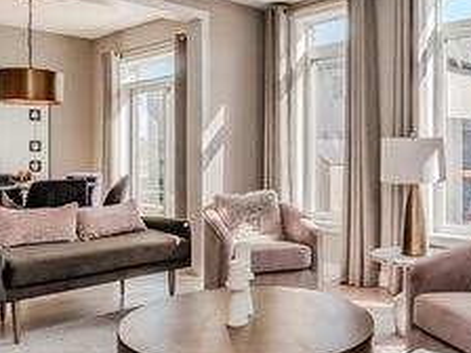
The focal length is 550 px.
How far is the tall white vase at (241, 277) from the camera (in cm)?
248.4
